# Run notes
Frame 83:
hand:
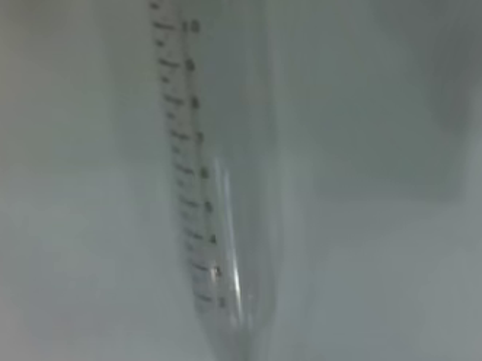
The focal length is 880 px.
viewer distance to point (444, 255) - 17.4 centimetres
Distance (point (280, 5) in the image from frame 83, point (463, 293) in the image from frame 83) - 6.8 centimetres
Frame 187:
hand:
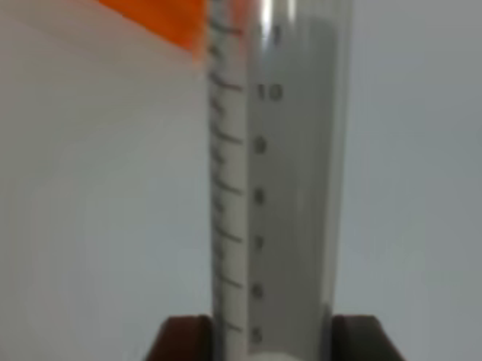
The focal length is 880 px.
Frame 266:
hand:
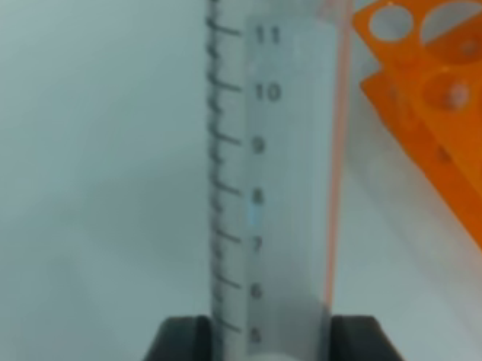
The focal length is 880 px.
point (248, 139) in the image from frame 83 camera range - 16.7 centimetres
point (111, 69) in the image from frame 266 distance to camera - 41.7 centimetres
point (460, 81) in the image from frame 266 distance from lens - 33.0 centimetres
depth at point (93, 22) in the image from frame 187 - 37.4 centimetres
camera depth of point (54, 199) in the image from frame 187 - 37.2 centimetres
